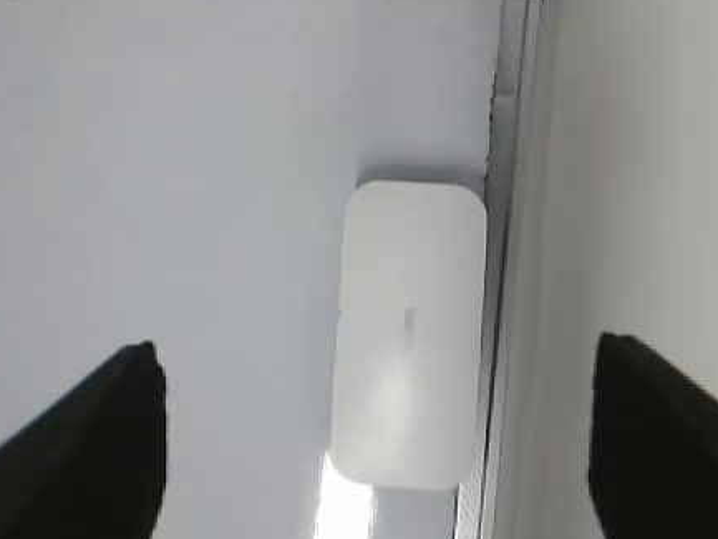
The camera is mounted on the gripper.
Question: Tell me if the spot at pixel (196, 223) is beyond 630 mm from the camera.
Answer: no

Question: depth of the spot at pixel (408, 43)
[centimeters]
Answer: ~37.7 cm

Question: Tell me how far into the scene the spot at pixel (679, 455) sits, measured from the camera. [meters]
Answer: ~0.092 m

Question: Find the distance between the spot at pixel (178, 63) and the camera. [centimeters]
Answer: ~38.8 cm

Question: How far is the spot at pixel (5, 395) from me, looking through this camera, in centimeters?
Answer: ~39.5 cm

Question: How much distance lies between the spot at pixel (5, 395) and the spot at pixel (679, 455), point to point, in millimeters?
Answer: ~366 mm

